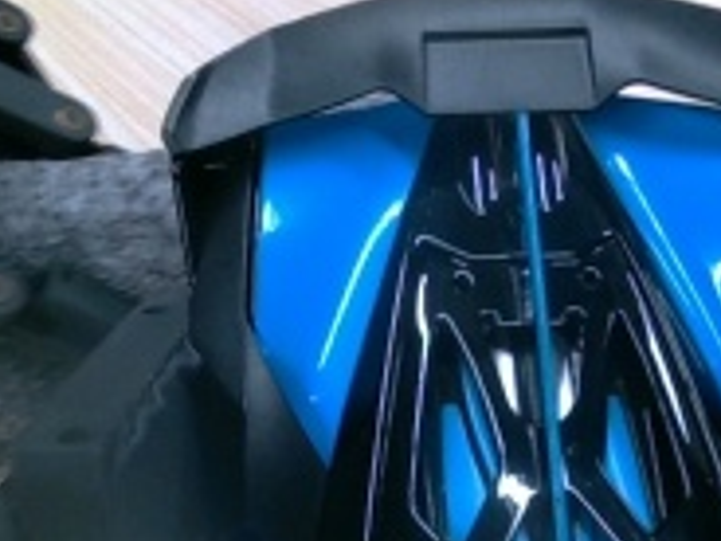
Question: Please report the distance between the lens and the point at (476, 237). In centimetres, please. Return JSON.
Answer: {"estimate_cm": 7.7}

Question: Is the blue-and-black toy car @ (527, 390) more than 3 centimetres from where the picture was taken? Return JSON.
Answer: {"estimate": true}

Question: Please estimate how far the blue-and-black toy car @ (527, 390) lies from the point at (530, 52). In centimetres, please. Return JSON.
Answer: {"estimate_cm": 3.1}

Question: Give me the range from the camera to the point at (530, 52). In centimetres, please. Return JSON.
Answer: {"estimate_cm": 7.8}

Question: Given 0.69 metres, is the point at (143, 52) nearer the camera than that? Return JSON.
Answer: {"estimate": true}

